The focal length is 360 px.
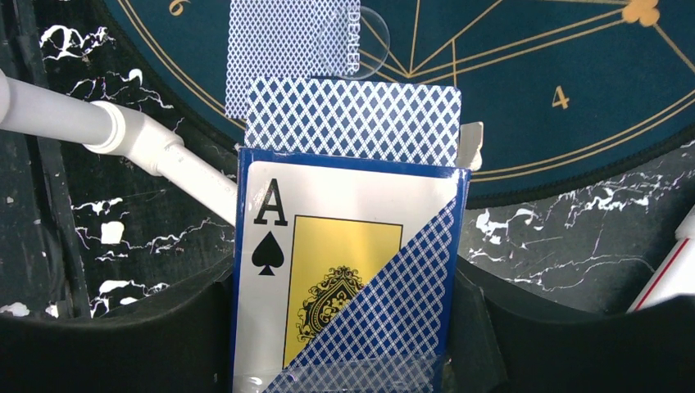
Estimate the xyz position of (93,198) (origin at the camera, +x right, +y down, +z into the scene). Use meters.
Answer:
(-0.202, -0.001, 0.280)

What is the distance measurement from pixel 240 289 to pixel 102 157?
248mm

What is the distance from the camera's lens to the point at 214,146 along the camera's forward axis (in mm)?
269

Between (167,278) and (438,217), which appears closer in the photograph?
(438,217)

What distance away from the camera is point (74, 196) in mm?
282

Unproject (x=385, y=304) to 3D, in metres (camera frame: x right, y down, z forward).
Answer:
(0.011, 0.030, 0.102)

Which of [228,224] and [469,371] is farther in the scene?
[228,224]

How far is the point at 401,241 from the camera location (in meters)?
0.10

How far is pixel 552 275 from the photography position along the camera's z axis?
9.81 inches

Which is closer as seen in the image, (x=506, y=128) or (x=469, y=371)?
(x=469, y=371)

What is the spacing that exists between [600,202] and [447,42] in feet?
0.51

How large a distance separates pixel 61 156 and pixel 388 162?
0.30 metres

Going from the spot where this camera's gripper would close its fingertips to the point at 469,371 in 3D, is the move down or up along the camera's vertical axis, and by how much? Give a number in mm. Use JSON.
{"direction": "down", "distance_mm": 24}

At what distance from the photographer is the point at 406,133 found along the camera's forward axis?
0.338 ft

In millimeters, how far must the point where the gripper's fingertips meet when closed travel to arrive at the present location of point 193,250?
172

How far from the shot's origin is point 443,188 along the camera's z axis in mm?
100

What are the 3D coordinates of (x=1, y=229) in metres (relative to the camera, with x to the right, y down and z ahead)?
(-0.288, 0.025, 0.292)

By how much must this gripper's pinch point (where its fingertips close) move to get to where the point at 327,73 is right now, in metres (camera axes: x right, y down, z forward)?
(-0.013, -0.110, 0.105)

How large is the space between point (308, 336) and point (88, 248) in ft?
0.88

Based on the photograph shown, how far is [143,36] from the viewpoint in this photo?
0.27m

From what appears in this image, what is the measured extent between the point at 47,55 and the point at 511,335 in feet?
1.22

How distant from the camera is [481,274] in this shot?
10.0 centimetres

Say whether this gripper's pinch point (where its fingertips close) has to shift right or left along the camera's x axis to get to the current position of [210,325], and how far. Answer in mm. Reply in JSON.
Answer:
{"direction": "left", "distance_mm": 31}

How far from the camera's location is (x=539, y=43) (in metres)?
0.24

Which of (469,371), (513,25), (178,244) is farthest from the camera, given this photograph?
(178,244)

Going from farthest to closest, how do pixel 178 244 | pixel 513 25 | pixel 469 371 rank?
pixel 178 244 > pixel 513 25 > pixel 469 371

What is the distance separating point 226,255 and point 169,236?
0.05 metres
